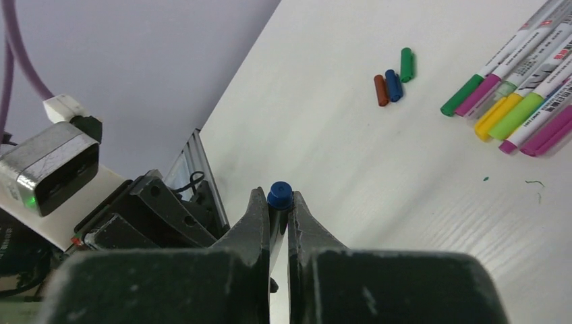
The picture puts the blue end plug at (279,194) at a depth of 124 millimetres.
Measured point to point, the blue end plug at (279,194) and the surface at (176,154) are 744 millimetres apart.
The range from the camera to the surface at (517,66) is 238 millimetres.
The actual distance between the surface at (398,243) and the surface at (309,94) is close to 264 millimetres.
The picture puts the surface at (62,19) at a depth of 556 millimetres.
The surface at (309,94) has a depth from the camera of 449 millimetres.
